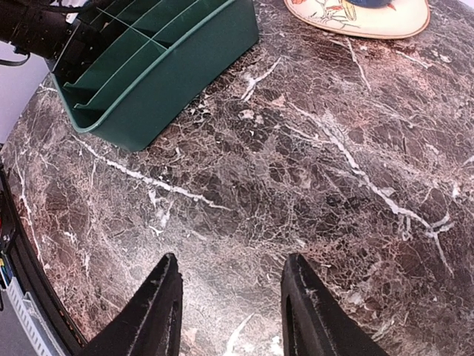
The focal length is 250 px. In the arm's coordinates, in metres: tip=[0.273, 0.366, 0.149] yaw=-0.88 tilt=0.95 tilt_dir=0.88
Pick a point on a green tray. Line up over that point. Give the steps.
Green tray: at (158, 85)
Going straight down, the gripper lands at: (273, 263)
Gap right in the image ≈ -0.091 m
Gap up in the image ≈ 0.155 m
Image right, in the arm's axes = (cos(yaw), sin(yaw)) = (cos(-0.88), sin(-0.88)) = (0.637, -0.771)
Image up, in the arm's axes = (-sin(yaw), cos(yaw)) = (0.771, 0.637)
Move = gap right × image right + gap up × image up = -0.091 × (0.637, -0.771) + 0.155 × (0.771, 0.637) = (0.062, 0.169) m
Target = tip + move = (0.273, 0.366) + (0.062, 0.169) = (0.335, 0.535) m
Length of the move = √(0.062² + 0.169²) = 0.180 m
Lined up before moving (within 0.02 m)? 0.180 ≥ 0.02, so no
